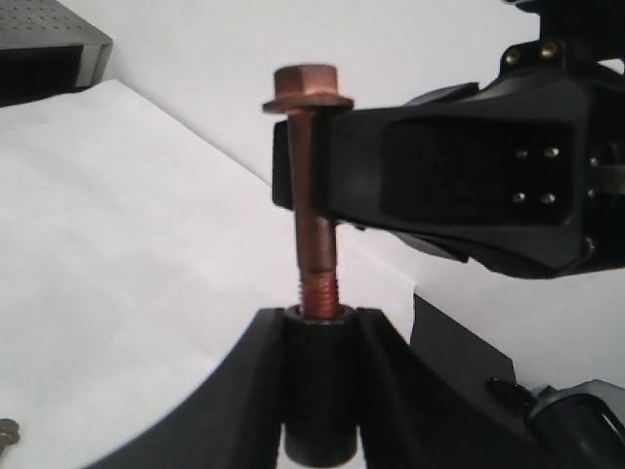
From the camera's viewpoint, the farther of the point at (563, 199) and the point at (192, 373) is the point at (192, 373).
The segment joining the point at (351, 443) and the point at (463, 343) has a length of 63.5 cm.
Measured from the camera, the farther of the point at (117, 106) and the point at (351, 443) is the point at (117, 106).
